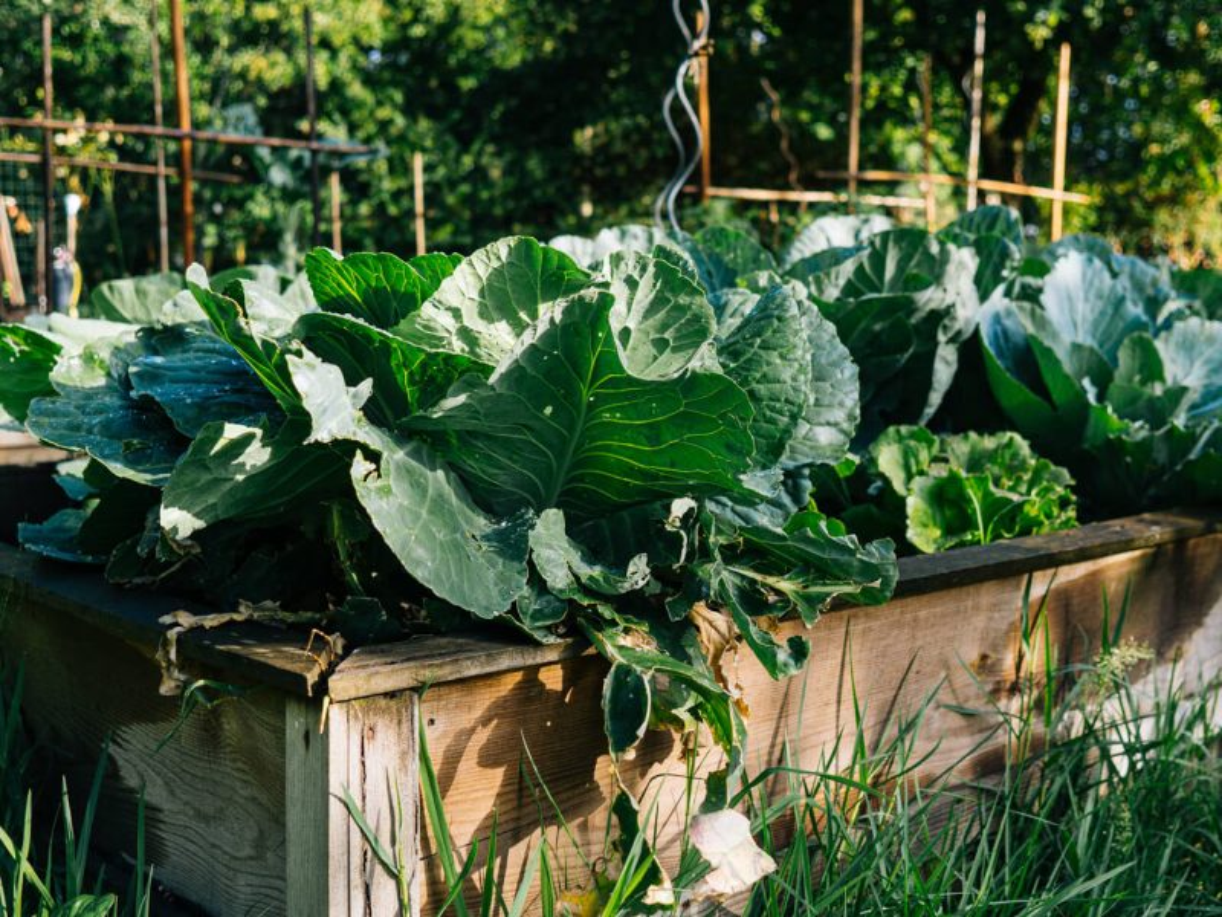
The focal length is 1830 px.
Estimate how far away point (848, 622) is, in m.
2.54
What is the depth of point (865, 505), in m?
2.85
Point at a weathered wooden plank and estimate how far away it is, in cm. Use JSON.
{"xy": [437, 664], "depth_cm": 227.6}
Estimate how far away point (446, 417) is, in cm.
232.9
